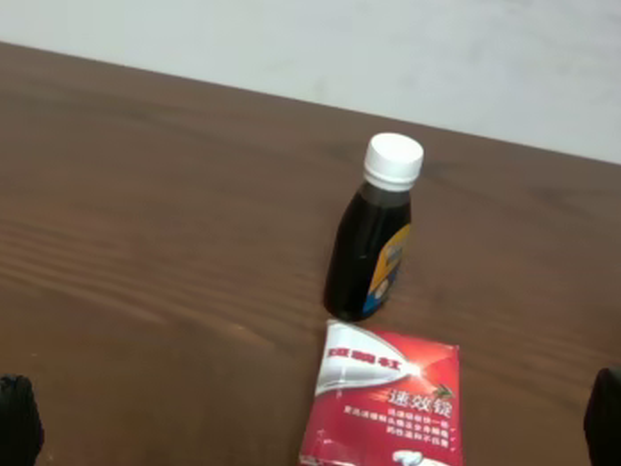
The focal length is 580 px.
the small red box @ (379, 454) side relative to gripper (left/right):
Right
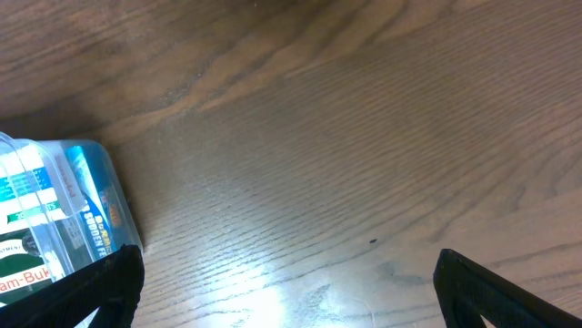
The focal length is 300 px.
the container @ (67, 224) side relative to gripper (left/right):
Left
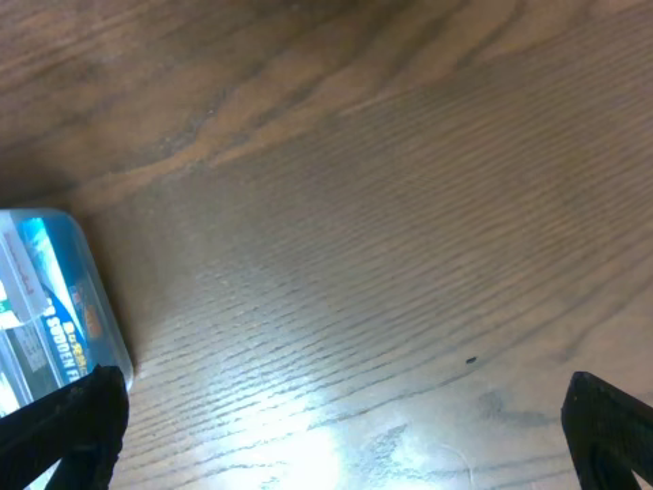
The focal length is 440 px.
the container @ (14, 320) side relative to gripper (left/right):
Left
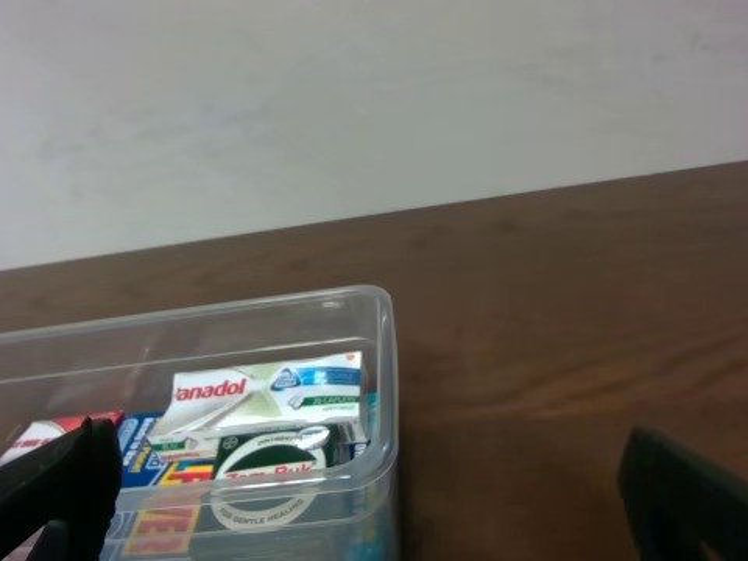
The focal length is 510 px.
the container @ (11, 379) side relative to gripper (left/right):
Left
